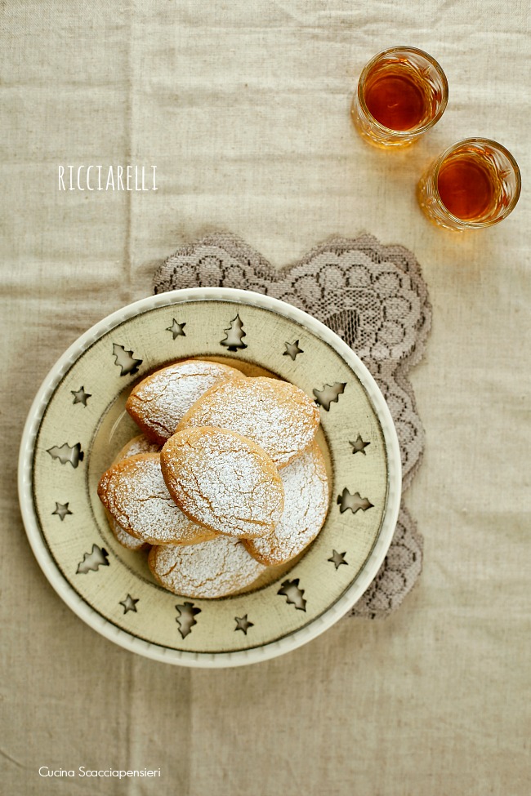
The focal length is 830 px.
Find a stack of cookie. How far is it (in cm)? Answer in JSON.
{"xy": [217, 477], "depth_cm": 42.5}
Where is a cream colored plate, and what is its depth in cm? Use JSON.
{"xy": [104, 428], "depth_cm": 47.6}
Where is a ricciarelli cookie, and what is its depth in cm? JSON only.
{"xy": [259, 414], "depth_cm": 44.5}
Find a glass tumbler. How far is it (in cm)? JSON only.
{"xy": [470, 185], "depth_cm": 49.8}
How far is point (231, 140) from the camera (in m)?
0.504
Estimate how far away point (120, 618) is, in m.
0.471
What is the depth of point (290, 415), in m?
0.448
